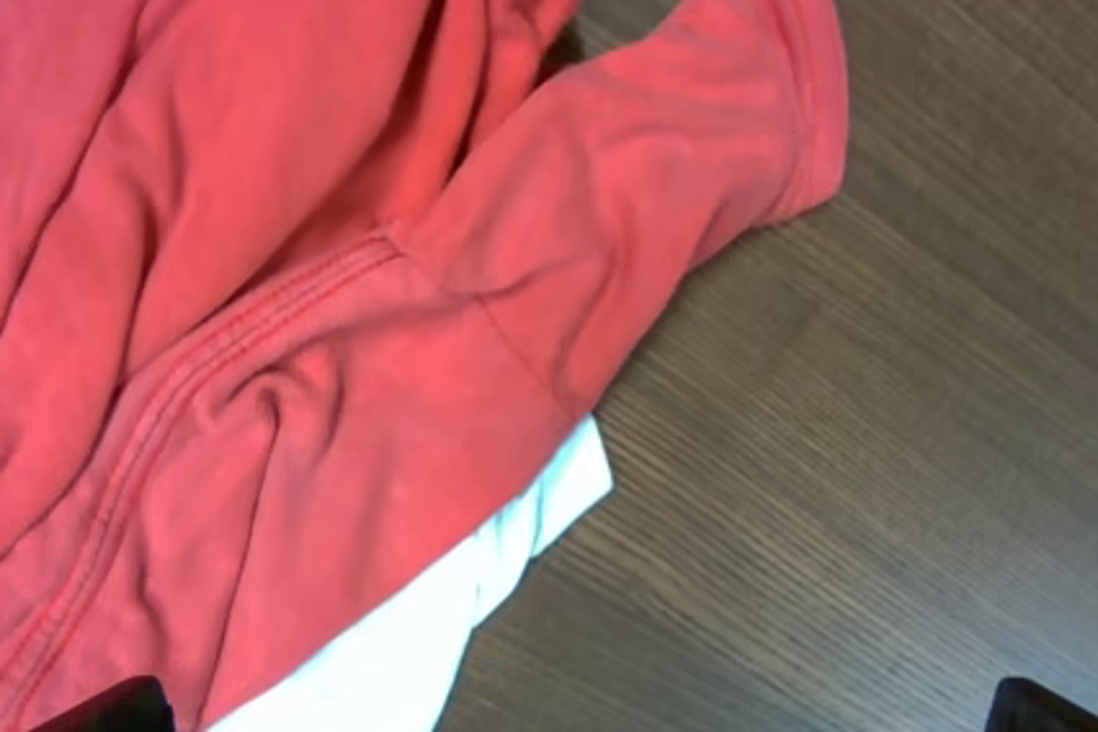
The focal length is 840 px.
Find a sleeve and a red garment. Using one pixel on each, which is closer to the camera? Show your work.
Sleeve: at (674, 148), depth ≈ 20.6 cm
Red garment: at (88, 148), depth ≈ 17.1 cm
Depths: 17.1 < 20.6
Closer: red garment
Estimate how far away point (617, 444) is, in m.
0.231
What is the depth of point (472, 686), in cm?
22.6
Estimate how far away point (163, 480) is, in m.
0.190
